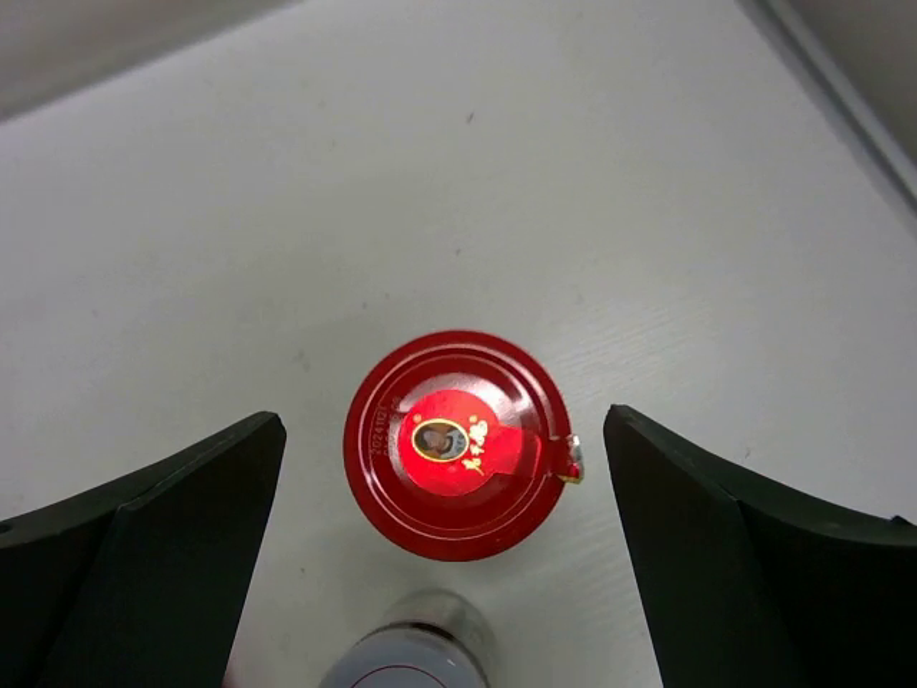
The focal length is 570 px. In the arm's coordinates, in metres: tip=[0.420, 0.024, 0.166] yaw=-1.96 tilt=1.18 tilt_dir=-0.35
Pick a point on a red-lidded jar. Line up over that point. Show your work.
Red-lidded jar: pixel (463, 447)
Where the gripper would land: (448, 430)
Offset right in the image ≈ 0.004 m
Offset up in the image ≈ -0.005 m
Image right, in the arm's axes = (cos(yaw), sin(yaw)) = (cos(-1.96), sin(-1.96)) = (-0.379, -0.925)
Image up, in the arm's axes = (-sin(yaw), cos(yaw)) = (0.925, -0.379)
Move = offset right · image right + offset up · image up = 0.004 · (-0.379, -0.925) + (-0.005) · (0.925, -0.379) = (-0.006, -0.002) m
Goal = tip + move = (0.420, 0.024) + (-0.006, -0.002) = (0.414, 0.022) m
Length of the move = √((-0.006)² + (-0.002)²) = 0.006 m
Lined up before moving (within 0.02 m)? 0.006 < 0.02, so yes
